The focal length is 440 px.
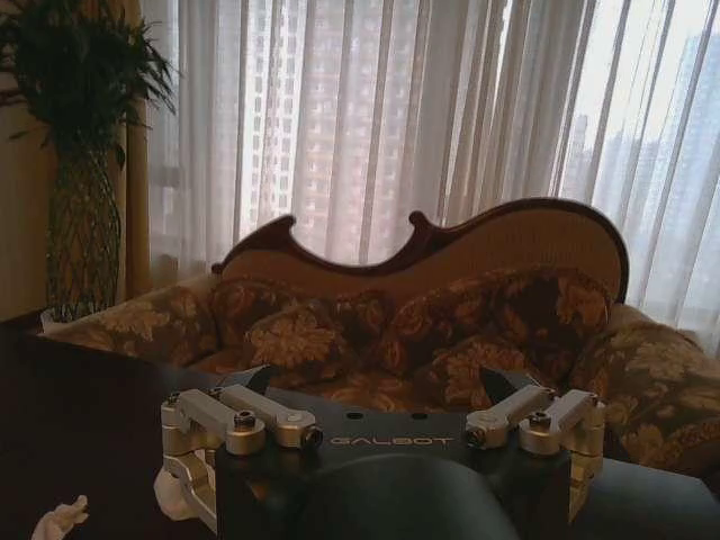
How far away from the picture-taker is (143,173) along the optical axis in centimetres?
259.4

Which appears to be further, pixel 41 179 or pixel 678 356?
pixel 41 179

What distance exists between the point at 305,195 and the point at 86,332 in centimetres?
144.7

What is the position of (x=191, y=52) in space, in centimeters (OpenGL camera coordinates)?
(-92.9, 124.5, -247.5)

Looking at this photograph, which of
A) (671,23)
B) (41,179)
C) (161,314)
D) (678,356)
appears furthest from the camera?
(41,179)

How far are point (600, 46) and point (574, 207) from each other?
0.991 meters

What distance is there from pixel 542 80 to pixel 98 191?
2149 mm

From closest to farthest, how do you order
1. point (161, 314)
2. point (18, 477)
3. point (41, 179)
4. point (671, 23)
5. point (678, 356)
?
point (18, 477) → point (678, 356) → point (161, 314) → point (671, 23) → point (41, 179)

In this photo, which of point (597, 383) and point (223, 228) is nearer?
point (597, 383)

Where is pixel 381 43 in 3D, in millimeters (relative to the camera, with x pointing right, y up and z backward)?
(132, 1169, -2239)

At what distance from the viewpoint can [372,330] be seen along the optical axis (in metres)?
1.644

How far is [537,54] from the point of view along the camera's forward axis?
212.5cm

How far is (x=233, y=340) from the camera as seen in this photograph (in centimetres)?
169.6

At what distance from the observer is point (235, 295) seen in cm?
171.3

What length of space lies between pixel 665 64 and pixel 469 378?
1.803 metres

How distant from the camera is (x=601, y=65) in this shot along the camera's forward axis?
2075mm

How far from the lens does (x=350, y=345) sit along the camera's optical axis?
5.328 feet

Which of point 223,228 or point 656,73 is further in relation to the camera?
point 223,228

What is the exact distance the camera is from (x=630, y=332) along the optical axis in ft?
4.421

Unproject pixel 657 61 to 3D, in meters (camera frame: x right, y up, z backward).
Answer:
(1.389, 0.973, -2.018)

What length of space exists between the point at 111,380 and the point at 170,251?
7.616ft

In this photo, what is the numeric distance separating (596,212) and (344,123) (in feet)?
4.379

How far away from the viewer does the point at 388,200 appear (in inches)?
94.22
